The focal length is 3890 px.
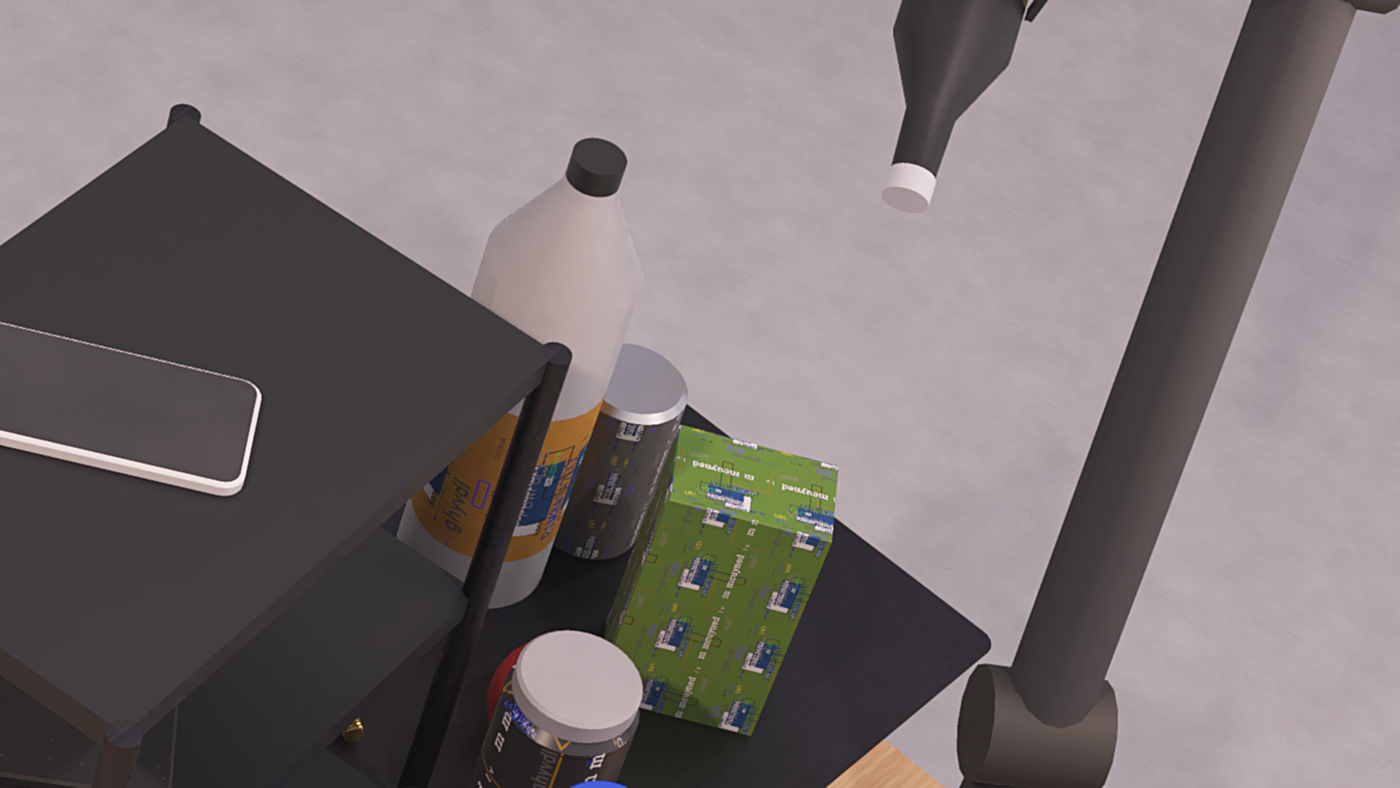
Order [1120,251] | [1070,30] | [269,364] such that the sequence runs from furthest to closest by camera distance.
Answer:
[1070,30] → [1120,251] → [269,364]

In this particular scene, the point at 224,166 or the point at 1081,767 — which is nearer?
the point at 224,166

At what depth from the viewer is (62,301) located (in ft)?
5.93

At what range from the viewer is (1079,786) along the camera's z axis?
208.3 cm

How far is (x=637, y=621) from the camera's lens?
7.119ft

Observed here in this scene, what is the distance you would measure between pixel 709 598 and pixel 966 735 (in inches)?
6.48

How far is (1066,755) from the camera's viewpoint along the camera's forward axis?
2.07 meters

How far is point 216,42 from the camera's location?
4.01 meters

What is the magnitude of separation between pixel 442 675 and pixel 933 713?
1.62 metres

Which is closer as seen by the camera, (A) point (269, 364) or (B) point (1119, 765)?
(A) point (269, 364)

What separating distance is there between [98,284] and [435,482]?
40.8 centimetres

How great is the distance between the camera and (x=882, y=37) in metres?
4.33

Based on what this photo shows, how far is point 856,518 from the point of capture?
375.5 centimetres

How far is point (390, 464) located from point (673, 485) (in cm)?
35.0

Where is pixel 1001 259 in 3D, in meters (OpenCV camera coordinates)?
(0.318, -0.142, 4.100)

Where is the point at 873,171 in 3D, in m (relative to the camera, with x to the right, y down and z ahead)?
(0.185, -0.238, 4.149)

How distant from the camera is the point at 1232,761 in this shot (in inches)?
143.82
